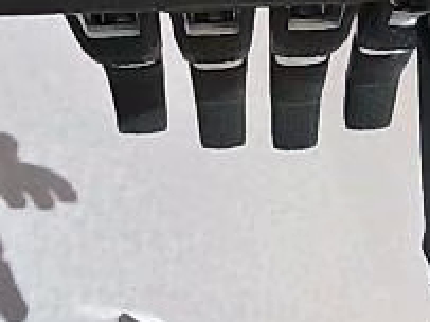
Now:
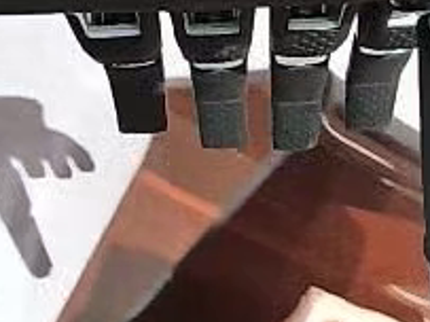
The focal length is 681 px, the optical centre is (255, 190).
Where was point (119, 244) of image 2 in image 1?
out of view
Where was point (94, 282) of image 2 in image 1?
out of view
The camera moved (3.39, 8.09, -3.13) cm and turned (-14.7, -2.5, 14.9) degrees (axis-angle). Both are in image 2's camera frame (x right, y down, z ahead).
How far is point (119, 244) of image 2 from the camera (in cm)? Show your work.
In image 1: out of view, so can't triangulate
Depth by eye: about 64.2 cm
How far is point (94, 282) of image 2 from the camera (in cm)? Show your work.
In image 1: out of view, so can't triangulate
Depth by eye: about 62.9 cm
